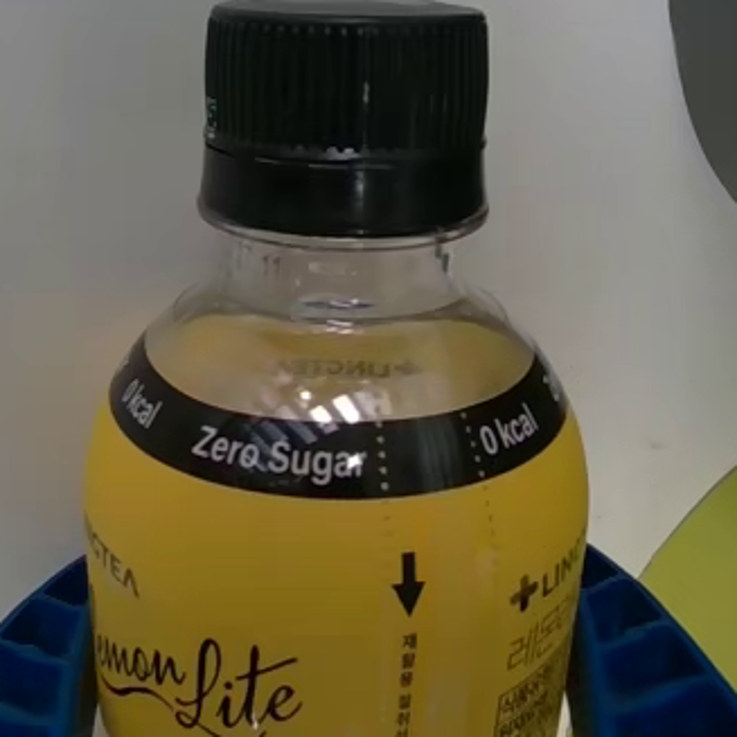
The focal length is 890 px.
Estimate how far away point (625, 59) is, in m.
0.161
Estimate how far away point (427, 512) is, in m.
0.095
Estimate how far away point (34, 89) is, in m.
0.112
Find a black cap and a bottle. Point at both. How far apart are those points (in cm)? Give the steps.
Black cap: pixel (294, 116), depth ≈ 9.5 cm
Bottle: pixel (336, 555), depth ≈ 9.4 cm
Difference across the image ≈ 4.7 cm
Depth difference = 9.5 - 9.4 = 0.1 cm
Straight-line distance = sqrt(difference across the image^2 + depth difference^2) = sqrt(4.7^2 + 0.1^2) = 4.7 cm
